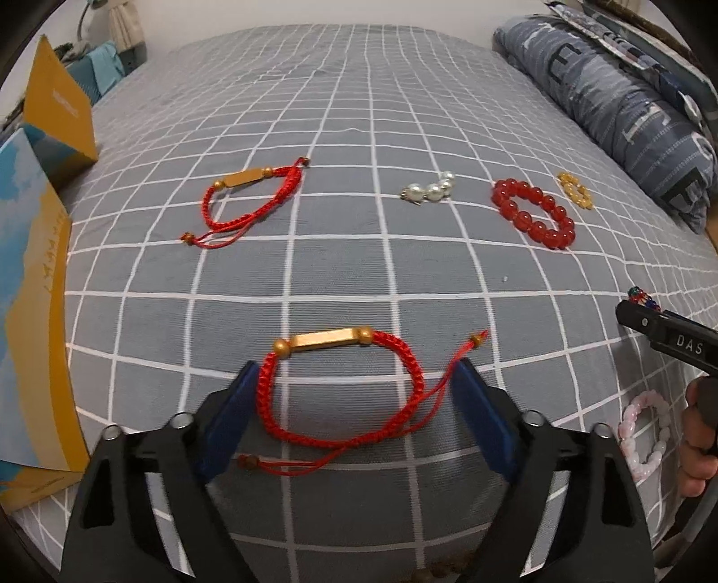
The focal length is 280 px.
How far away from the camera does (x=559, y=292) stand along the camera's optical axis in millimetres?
140

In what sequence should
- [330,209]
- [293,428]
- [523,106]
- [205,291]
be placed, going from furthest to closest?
[523,106] → [330,209] → [205,291] → [293,428]

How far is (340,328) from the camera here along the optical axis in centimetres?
12.0

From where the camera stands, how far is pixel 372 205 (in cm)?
16.1

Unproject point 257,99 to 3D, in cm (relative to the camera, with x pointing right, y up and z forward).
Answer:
(-13.4, 26.3, 28.7)

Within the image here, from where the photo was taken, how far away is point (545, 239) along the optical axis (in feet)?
0.531

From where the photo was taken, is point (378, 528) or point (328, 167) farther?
point (328, 167)

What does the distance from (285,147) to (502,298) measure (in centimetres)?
19.8

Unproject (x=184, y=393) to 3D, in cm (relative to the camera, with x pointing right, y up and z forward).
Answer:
(-7.6, -4.4, 9.9)

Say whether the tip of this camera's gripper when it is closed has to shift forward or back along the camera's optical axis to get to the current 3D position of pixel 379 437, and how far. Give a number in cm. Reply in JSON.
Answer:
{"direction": "back", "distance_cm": 3.6}

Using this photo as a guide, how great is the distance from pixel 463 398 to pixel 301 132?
248 millimetres

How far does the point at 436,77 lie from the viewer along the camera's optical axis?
0.433m

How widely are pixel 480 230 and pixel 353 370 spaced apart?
0.385 feet

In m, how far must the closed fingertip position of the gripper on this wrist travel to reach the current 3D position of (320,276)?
0.047

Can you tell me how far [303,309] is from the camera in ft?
0.402

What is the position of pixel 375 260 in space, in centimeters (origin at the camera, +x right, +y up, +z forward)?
(0.9, 1.7, 13.9)

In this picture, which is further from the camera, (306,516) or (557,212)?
(557,212)

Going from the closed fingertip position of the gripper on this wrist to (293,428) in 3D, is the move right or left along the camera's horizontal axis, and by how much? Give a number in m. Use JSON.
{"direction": "left", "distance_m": 0.025}

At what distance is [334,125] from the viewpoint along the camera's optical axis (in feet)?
0.764

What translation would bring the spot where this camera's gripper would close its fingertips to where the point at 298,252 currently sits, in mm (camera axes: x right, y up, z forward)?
(-30, 56, 8)

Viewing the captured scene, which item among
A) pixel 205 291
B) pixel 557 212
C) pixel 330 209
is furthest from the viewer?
pixel 557 212

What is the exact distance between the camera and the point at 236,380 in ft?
0.296

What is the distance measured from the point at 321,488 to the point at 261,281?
97 millimetres

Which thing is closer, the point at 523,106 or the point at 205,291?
the point at 205,291

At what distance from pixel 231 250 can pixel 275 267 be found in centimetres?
2.9

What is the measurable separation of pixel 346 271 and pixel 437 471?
0.100 m

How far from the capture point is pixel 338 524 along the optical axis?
3.06 inches
